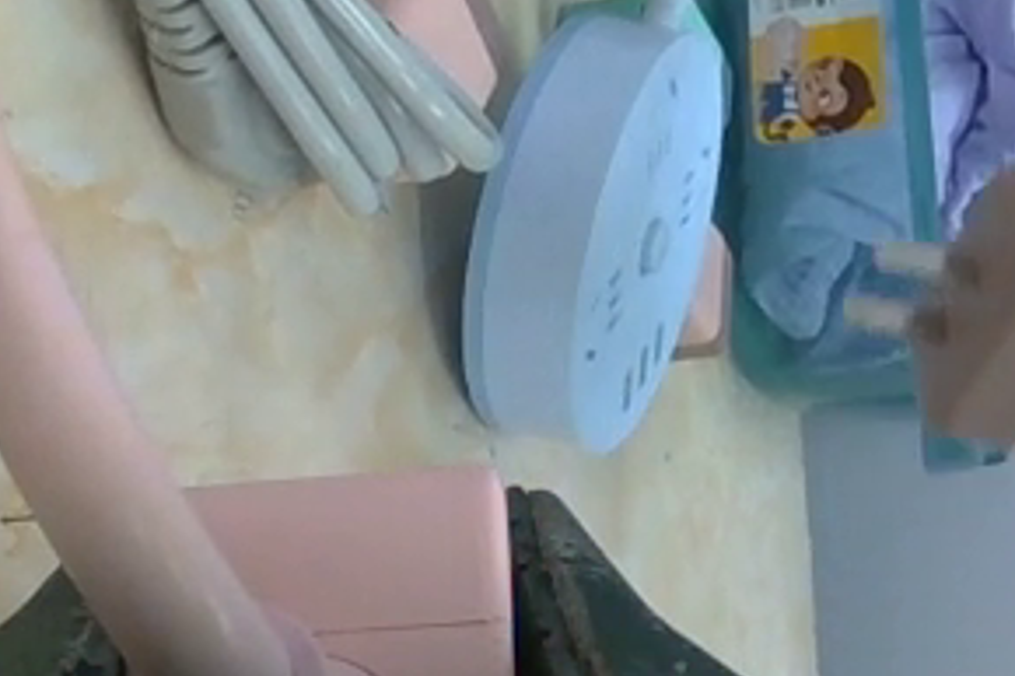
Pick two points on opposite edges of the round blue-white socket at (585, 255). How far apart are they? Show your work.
Physical size: about 10.0 cm
Endpoints: (550, 435), (633, 19)
Size in the image = sqrt((633 - 550)^2 + (435 - 19)^2) = 424 px
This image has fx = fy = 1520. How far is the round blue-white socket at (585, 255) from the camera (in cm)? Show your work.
Depth = focal length * physical size / size in the image = 1520 * 10.0 / 424 = 35.8 cm
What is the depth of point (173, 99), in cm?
26.8
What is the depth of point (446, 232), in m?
0.38
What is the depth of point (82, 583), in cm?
8.2
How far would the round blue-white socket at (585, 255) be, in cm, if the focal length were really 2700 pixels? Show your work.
Depth = focal length * physical size / size in the image = 2700 * 10.0 / 424 = 63.7 cm
